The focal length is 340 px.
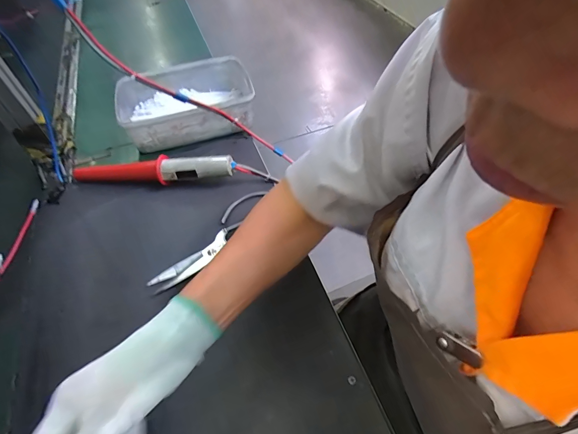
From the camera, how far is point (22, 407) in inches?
13.23

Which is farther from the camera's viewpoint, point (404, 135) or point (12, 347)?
point (12, 347)

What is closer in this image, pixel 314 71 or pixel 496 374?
pixel 496 374

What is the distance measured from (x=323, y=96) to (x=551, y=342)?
211.8 cm

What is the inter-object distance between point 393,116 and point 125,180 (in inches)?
16.97

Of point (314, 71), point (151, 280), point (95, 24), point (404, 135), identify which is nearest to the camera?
point (404, 135)

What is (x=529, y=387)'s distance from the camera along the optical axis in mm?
154

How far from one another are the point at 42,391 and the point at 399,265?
0.375 m

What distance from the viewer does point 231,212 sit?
479 millimetres

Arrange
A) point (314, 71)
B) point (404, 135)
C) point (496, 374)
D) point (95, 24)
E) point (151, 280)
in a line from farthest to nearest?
point (314, 71)
point (95, 24)
point (151, 280)
point (404, 135)
point (496, 374)

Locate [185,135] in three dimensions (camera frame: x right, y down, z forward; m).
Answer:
(-0.174, -0.135, 0.564)

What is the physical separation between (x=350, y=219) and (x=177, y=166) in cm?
28.3

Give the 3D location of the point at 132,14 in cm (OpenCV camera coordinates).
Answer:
(-50.3, -64.9, 108.7)

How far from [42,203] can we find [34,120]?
12.6 cm

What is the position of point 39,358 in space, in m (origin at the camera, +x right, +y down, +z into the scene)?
(-0.268, 0.151, 0.361)

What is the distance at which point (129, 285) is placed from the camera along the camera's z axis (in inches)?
16.25

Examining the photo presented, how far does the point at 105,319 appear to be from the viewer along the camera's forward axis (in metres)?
0.387

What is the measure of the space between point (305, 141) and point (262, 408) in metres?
1.512

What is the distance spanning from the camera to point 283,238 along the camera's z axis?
1.100 ft

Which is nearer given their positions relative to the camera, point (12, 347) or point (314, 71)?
point (12, 347)

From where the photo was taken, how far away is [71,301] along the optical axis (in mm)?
408

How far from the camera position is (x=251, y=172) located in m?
0.498

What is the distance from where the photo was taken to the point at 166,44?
1.069 m
